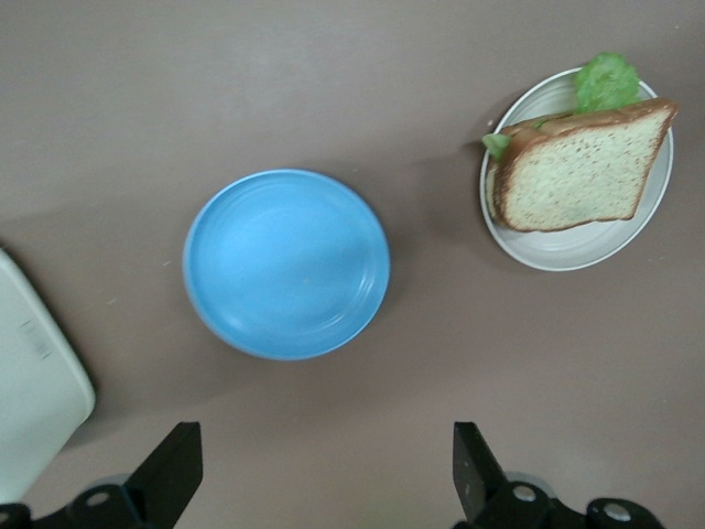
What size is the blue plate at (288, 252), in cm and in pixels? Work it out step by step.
Real span ≈ 20.0 cm
Edge pixels: (196, 309), (376, 219)
Apparent span = √((376 - 196)² + (309 - 219)²) = 201 px
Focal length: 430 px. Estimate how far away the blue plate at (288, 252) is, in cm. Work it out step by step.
Distance = focal length · real span / apparent span = 430 · 20.0 / 201 = 42.8 cm
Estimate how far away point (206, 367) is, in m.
0.479
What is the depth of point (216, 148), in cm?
40.2
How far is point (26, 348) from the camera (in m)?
0.387
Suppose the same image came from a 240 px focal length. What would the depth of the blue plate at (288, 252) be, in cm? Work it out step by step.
Distance = focal length · real span / apparent span = 240 · 20.0 / 201 = 23.9 cm
